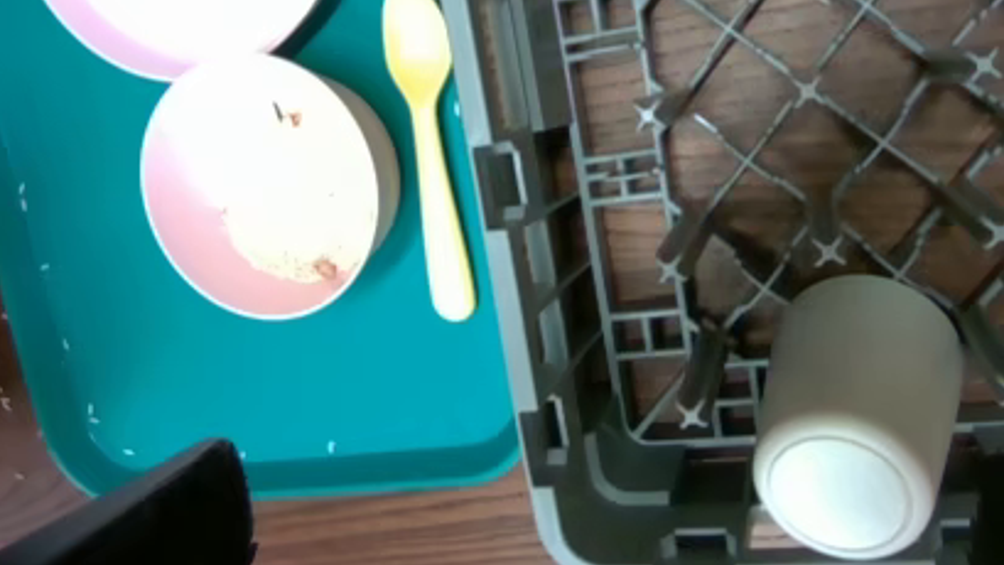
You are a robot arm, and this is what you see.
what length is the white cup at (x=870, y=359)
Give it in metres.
0.104 m
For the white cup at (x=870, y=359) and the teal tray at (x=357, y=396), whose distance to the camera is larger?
the teal tray
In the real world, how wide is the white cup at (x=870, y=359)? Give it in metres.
0.062 m
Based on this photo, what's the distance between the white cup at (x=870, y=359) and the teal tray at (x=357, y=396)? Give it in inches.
10.6 in
